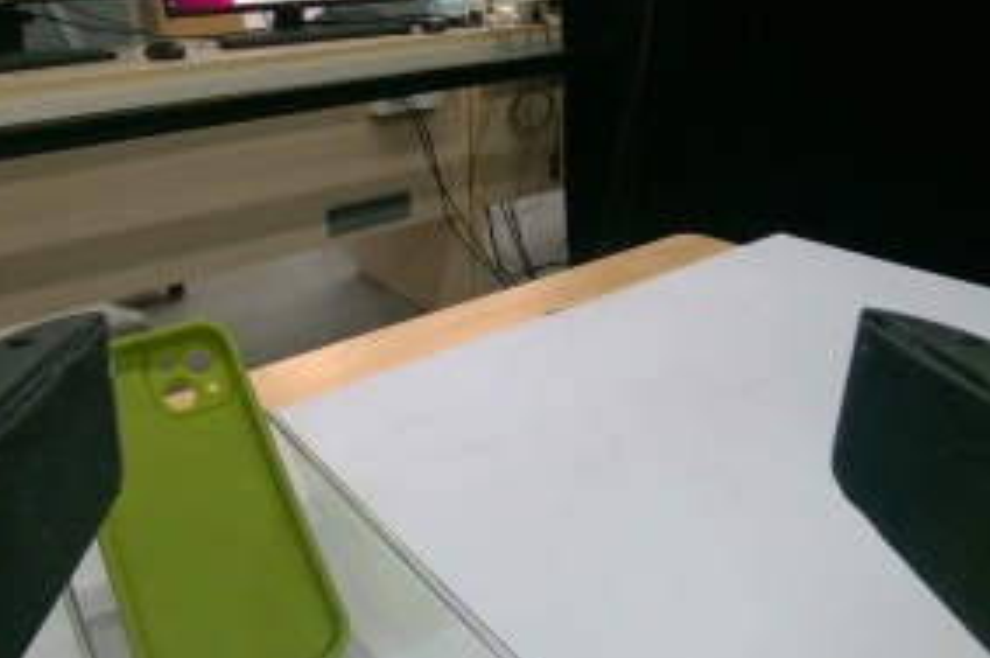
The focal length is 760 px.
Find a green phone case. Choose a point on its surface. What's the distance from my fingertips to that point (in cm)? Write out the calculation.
Where the fingertips would meet: at (459, 344), depth ≈ 11.4 cm
Green phone case: at (225, 589), depth ≈ 29.0 cm
Forward = object depth − fingertip depth = 29.0 − 11.4 = 17.6 cm
Right of the fingertips ≈ -7.4 cm
Down from the fingertips ≈ 10.6 cm
Distance = √(forward² + right² + down²) = √(17.6² + (-7.4)² + 10.6²) = 21.8 cm
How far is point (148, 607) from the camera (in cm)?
28.1
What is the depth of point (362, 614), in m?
0.32
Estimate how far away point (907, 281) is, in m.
0.59
